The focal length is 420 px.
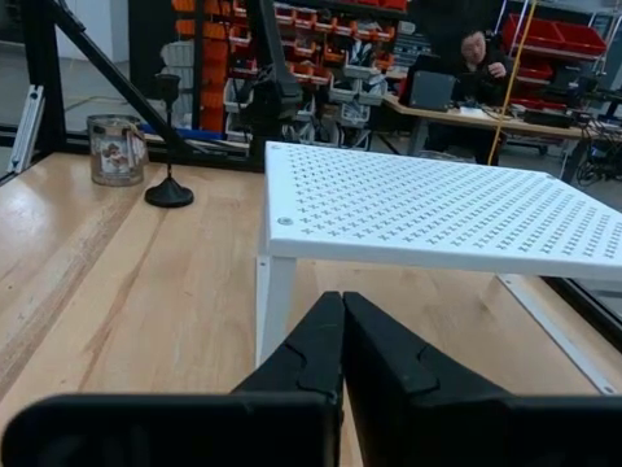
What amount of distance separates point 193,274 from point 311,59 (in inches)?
83.30

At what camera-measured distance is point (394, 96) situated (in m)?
2.519

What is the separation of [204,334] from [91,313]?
0.105m

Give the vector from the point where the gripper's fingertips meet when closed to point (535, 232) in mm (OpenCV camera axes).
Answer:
(162, -20, 211)

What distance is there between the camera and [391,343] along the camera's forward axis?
0.076 meters

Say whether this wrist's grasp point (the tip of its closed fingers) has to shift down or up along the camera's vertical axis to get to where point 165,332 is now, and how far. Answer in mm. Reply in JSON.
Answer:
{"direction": "down", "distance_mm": 68}

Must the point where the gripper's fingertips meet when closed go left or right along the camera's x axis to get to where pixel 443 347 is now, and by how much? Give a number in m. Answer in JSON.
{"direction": "right", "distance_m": 0.119}

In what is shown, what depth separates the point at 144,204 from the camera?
590mm

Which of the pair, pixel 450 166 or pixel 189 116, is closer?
pixel 450 166

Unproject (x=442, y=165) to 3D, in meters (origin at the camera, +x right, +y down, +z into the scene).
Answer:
(0.143, -0.074, 0.465)

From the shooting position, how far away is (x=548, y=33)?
3993mm

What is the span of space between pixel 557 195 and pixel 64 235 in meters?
0.536

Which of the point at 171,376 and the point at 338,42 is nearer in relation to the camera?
the point at 171,376

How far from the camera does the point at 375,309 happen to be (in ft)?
0.309

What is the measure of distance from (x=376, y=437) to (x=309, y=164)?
33.4 cm

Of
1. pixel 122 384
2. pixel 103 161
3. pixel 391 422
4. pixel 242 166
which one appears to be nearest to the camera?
pixel 391 422

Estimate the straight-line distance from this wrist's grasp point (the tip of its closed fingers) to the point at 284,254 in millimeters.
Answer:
146

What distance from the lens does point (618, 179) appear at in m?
4.074

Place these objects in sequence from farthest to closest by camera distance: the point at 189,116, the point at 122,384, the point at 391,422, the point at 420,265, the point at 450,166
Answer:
the point at 189,116 → the point at 450,166 → the point at 122,384 → the point at 420,265 → the point at 391,422

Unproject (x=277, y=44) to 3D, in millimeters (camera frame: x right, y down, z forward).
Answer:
(-57, -321, 715)

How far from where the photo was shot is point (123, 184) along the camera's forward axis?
2.076 ft

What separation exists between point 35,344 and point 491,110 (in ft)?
9.229

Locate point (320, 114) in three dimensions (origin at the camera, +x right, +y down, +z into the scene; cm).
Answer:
(5.4, -70.1, 249.7)

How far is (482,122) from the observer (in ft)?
7.781

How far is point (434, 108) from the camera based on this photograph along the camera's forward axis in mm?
2390

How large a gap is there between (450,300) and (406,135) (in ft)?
7.981

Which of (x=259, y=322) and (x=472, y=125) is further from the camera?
(x=472, y=125)
